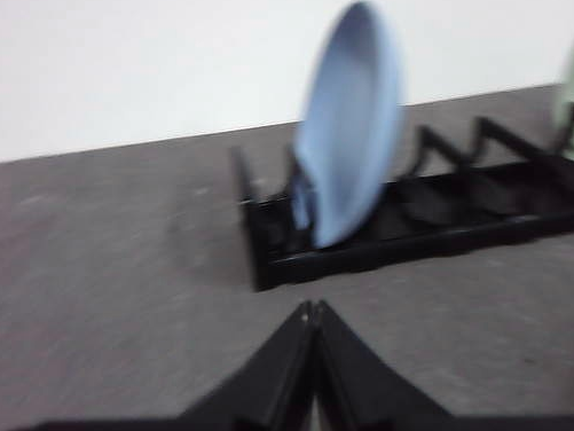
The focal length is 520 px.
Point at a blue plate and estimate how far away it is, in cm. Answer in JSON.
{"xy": [351, 126], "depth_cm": 44.8}
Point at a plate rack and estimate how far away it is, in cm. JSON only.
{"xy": [442, 218], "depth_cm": 43.3}
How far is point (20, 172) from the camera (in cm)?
65.8
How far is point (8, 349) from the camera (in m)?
0.361
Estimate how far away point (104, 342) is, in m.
0.361
